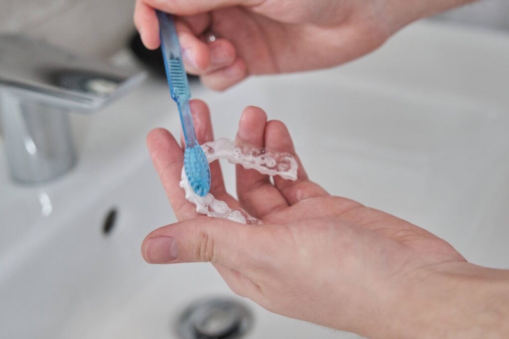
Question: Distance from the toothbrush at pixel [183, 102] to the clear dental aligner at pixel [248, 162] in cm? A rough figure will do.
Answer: Straight-line distance, the clear dental aligner at pixel [248, 162] to the toothbrush at pixel [183, 102]: 5 cm.

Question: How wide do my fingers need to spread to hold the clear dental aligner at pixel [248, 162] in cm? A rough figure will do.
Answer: The width across the clear dental aligner at pixel [248, 162] works out to 6 cm.

